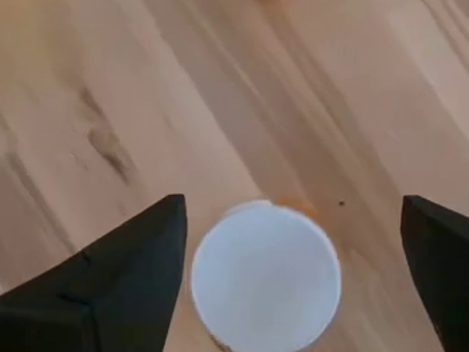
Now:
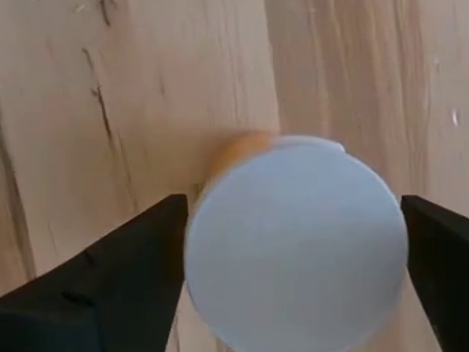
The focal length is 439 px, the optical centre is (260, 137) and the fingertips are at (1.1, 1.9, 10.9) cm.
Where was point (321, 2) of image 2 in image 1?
[253, 100]
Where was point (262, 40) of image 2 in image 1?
[225, 144]
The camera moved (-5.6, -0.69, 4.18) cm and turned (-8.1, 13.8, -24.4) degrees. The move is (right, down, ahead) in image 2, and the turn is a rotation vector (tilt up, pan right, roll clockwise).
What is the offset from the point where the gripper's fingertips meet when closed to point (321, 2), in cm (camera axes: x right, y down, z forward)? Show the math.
In image 1: (253, 100)
Lens distortion: small
Corrected for the turn = (253, 100) rotated by (8.1, -13.8, 24.4) degrees = (177, 13)
Parallax in x = 177 - 321 = -144 px
Pixels from centre = 177 - 260 = -83 px
Depth = (focal length · move right - pixels from centre · move ahead) / parallax = (439 · (-5.6) - (-83) · 4.18) / (-144) = (-2458.4 - (-346.94)) / (-144) = -2111.46 / (-144) = 14.7 cm
Right of the camera = (x - centre x) · depth / focal length = (321 - 260) · 14.7 / 439 = 2.0 cm
Down from the camera = (y - centre y) · depth / focal length = (2 - 137) · 14.7 / 439 = -4.5 cm
Offset = (right, down, depth) - fingertips = (2.0, -4.5, 14.7) - (1.1, 1.9, 10.9) = (0.9, -6.4, 3.8) cm
If I closed now, would that point be between the fingertips? no
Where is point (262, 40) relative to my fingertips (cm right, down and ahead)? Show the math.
In image 1: (225, 144)
Lens distortion: small
Corrected for the turn = (225, 144) rotated by (8.1, -13.8, 24.4) degrees = (130, 43)
Parallax in x = 130 - 262 = -132 px
Pixels from centre = 130 - 260 = -130 px
Depth = (focal length · move right - pixels from centre · move ahead) / parallax = (439 · (-5.6) - (-130) · 4.18) / (-132) = (-2458.4 - (-543.4)) / (-132) = -1915 / (-132) = 14.5 cm
Right of the camera = (x - centre x) · depth / focal length = (262 - 260) · 14.5 / 439 = 0.1 cm
Down from the camera = (y - centre y) · depth / focal length = (40 - 137) · 14.5 / 439 = -3.2 cm
Offset = (right, down, depth) - fingertips = (0.1, -3.2, 14.5) - (1.1, 1.9, 10.9) = (-1.0, -5.1, 3.6) cm
If I closed now, would that point be between the fingertips? no
